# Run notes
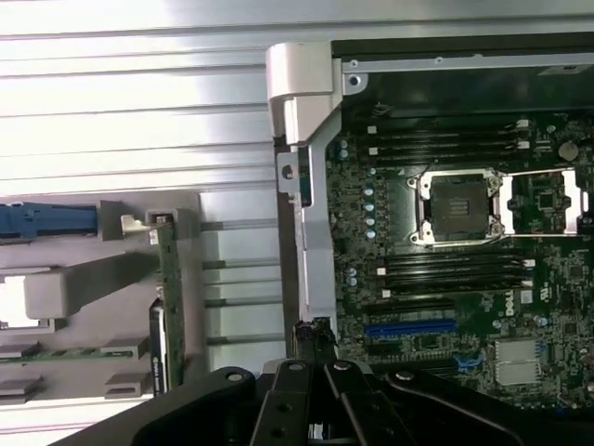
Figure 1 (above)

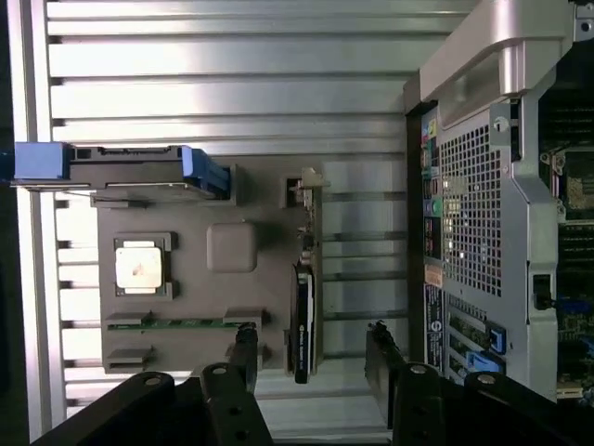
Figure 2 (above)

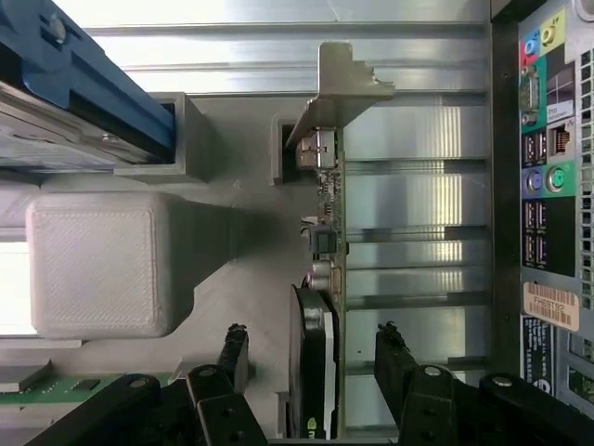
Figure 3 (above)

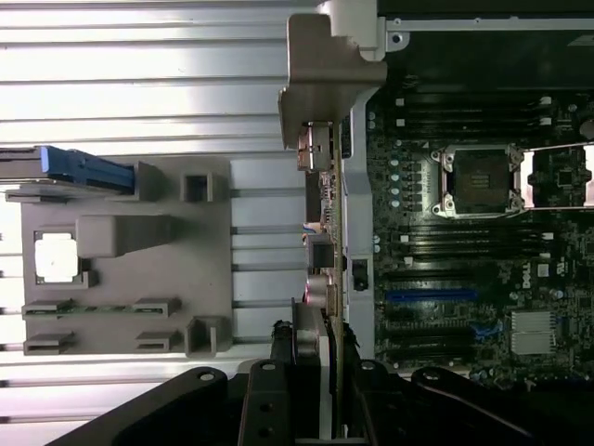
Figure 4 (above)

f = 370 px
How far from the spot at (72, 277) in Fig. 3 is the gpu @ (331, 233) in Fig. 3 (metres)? 0.091 m
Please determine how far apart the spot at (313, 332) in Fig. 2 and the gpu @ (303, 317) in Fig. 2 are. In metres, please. 0.015 m
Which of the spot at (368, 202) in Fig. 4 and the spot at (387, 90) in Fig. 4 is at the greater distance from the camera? the spot at (387, 90) in Fig. 4
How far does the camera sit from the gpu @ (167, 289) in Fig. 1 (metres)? 0.300 m
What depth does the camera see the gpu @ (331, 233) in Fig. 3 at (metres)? 0.139 m
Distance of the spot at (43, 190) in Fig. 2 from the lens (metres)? 0.226 m
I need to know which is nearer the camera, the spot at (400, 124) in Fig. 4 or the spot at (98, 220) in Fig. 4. the spot at (98, 220) in Fig. 4
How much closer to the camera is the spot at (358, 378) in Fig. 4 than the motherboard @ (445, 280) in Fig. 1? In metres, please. 0.265 m
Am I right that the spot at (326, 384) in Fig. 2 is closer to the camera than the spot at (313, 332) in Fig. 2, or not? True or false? false
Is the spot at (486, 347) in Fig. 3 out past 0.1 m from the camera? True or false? true
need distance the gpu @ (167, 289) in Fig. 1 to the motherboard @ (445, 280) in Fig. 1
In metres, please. 0.263 m
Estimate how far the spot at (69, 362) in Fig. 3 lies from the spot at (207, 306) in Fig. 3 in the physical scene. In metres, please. 0.085 m
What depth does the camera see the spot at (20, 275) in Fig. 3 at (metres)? 0.190 m
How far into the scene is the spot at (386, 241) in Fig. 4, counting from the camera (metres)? 0.376 m
